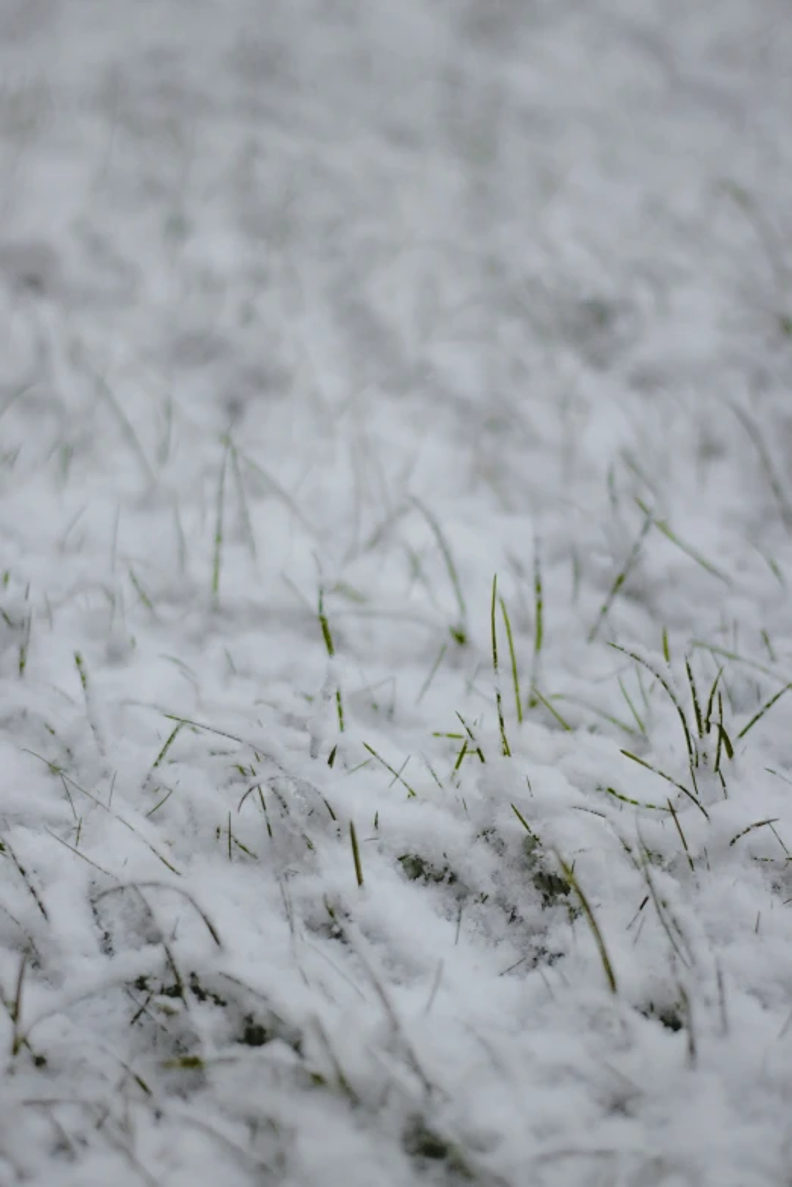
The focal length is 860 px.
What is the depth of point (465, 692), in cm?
27.1
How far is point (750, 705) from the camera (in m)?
0.262
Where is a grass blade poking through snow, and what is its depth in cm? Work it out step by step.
Pixel: (496, 672)
Opposite edges: (495, 575), (506, 757)
Size in pixels = √((506 - 495)² + (757 - 575)²) = 182 px
Actual size ≈ 5.0 cm
Depth = focal length × actual size / size in pixels = 860 × 5.0 / 182 = 23.6 cm
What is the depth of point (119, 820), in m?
0.226
